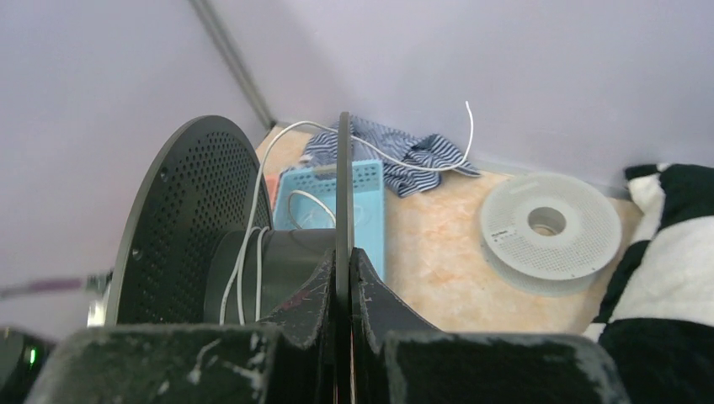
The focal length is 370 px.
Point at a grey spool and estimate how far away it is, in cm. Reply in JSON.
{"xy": [551, 227], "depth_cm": 57.9}
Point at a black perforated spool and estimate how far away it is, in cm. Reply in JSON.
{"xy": [192, 202], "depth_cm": 15.3}
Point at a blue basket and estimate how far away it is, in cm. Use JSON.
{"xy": [311, 180], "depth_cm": 75.5}
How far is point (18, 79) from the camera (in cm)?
55.3
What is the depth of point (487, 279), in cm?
60.5
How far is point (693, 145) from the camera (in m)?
0.545
